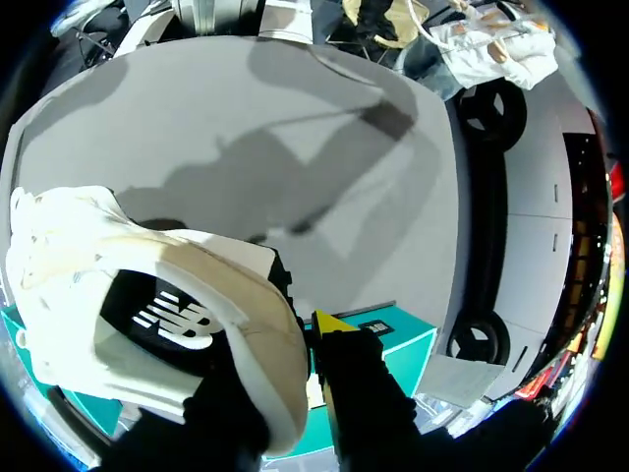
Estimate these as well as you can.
<question>Does the point at (374, 322) lie beyond 60cm of the camera? (yes/no)</question>
<answer>No.</answer>
<question>Work out how far the point at (239, 216) is from the point at (346, 230). (in cm) Round it. Number only.</question>
<answer>20</answer>
<question>Report the depth value at the point at (370, 74). (in cm) Round it. Number only.</question>
<answer>38</answer>
<question>Let me know the depth of the point at (446, 254). (in cm) Round it. Number only.</question>
<answer>51</answer>
<question>Report the point-to-point distance between the point at (446, 254) and the point at (374, 322). (in cm) Round it. Number only.</question>
<answer>33</answer>
